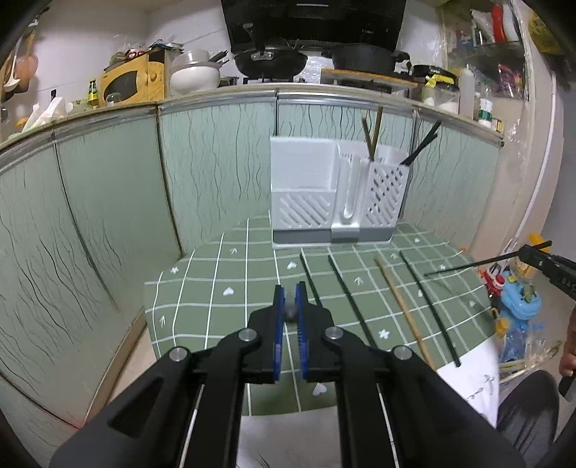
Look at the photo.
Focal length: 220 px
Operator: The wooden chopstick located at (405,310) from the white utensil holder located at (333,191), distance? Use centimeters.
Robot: ~21 centimeters
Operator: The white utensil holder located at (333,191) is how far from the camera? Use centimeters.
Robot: ~34 centimeters
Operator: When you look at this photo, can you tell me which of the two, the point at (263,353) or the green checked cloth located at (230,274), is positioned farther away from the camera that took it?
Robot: the green checked cloth located at (230,274)
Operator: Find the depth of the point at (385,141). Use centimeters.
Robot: ~61 centimeters
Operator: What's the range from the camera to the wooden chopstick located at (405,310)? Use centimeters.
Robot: ~27 centimeters
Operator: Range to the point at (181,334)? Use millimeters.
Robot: ~233 millimeters
